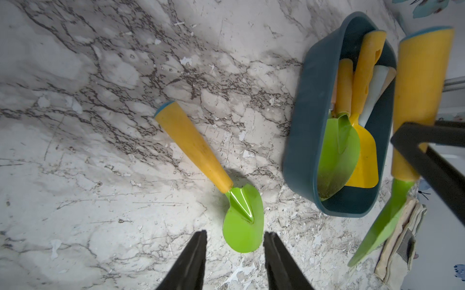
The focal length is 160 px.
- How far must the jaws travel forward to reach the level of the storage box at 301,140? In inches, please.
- That'd be 5.1 in.
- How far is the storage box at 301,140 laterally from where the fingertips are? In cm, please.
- Looks like 8.7 cm to the right.
